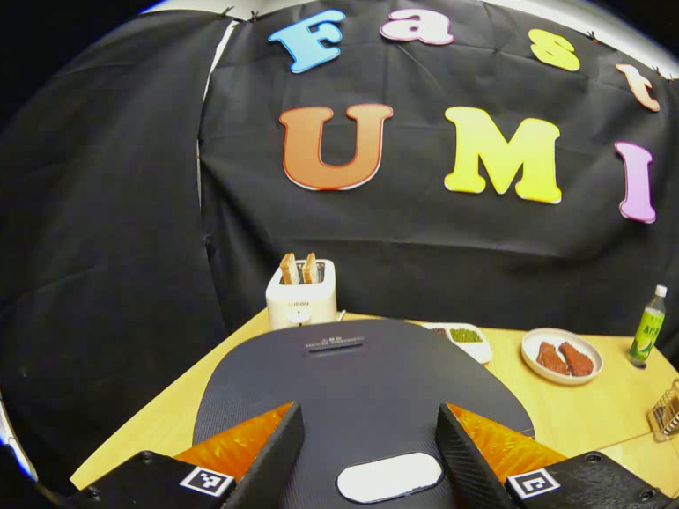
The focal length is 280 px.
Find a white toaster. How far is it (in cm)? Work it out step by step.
Pixel: (301, 297)
Opposite edges: (266, 299), (334, 289)
Size in the image = √((334 − 266)² + (299 − 289)²) = 69 px
True size ≈ 11.7 cm
Distance from the camera = focal length × true size ÷ size in the image = 280 × 11.7 ÷ 69 = 47.5 cm
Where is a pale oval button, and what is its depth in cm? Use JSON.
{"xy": [389, 476], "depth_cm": 10.7}
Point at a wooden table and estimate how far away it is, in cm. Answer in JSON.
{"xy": [594, 417], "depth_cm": 34.0}
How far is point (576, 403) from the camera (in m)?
0.384
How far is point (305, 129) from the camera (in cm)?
64.1
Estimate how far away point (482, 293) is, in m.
0.799
